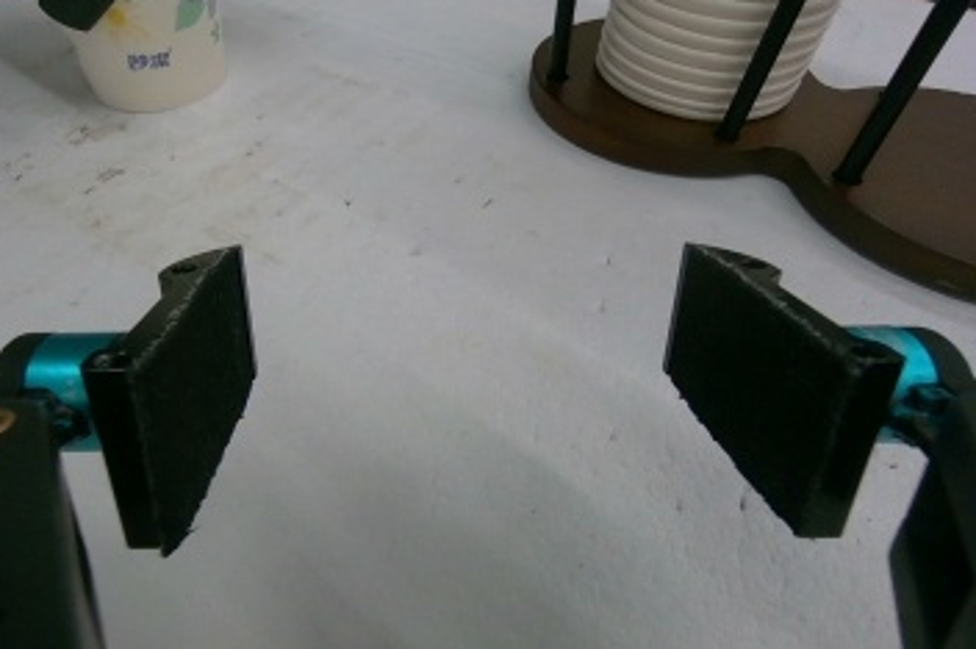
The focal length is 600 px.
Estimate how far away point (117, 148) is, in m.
0.213
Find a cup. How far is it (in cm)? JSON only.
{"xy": [151, 51], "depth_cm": 21.3}
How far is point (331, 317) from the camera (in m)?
0.160
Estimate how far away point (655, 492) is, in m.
0.128
